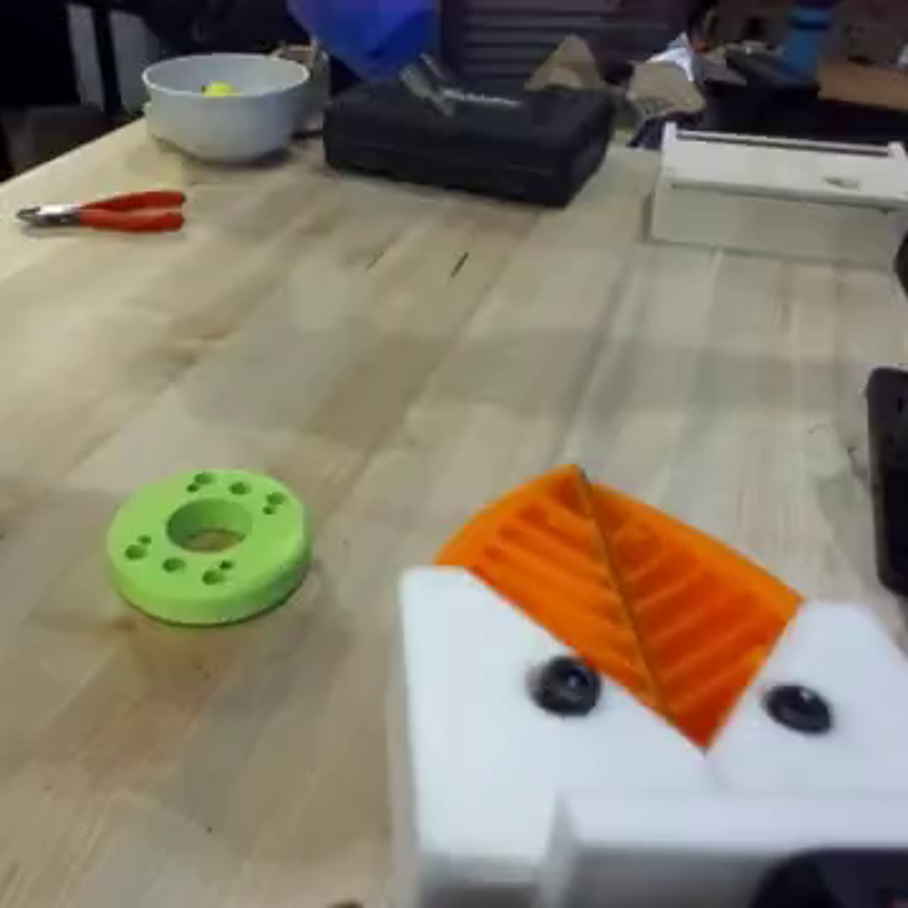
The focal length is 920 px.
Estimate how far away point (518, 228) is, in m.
0.747
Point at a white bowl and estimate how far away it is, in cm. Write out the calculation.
Position in the image: (228, 102)
Opposite edges: (147, 108), (311, 108)
Size in pixels = 311 − 147 = 164 px
Actual size ≈ 14.7 cm
Depth = focal length × actual size / size in pixels = 920 × 14.7 / 164 = 82.5 cm
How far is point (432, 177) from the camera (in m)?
0.806
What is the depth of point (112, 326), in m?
0.601
